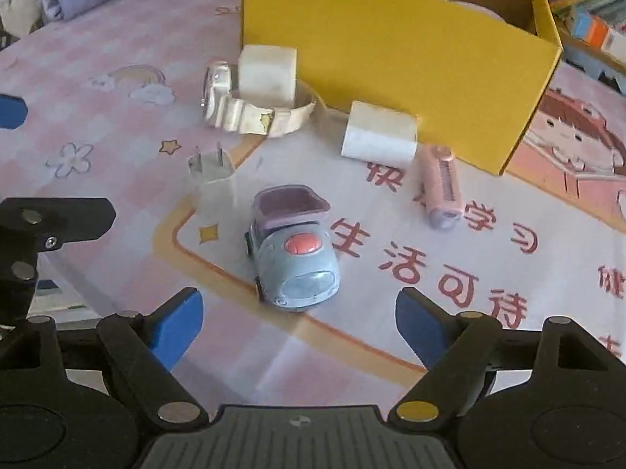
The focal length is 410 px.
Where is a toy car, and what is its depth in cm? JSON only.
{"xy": [291, 252], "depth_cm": 18.7}
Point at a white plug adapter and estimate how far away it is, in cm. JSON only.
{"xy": [212, 175], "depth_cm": 23.0}
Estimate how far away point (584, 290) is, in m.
0.227
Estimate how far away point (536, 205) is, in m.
0.278
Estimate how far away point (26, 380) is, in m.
0.053
